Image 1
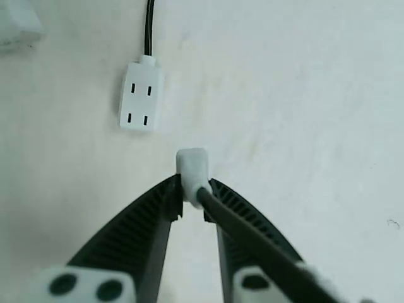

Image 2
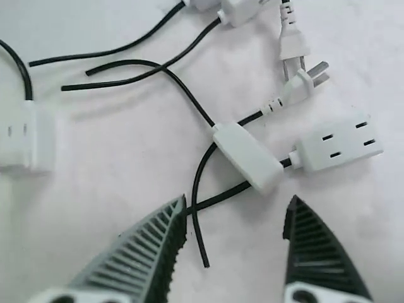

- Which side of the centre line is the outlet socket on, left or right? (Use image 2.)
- right
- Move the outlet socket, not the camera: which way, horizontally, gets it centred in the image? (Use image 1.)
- right
